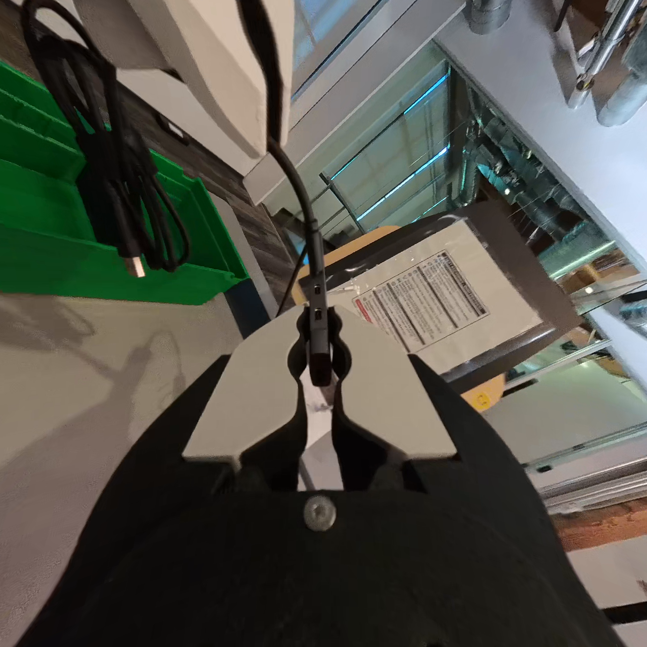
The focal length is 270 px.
the point at (646, 528)-the point at (57, 127) closer to camera	point at (57, 127)
further back: the point at (286, 217) or the point at (449, 24)	point at (286, 217)
the point at (646, 528) / the point at (57, 127) distance (feet)	11.3
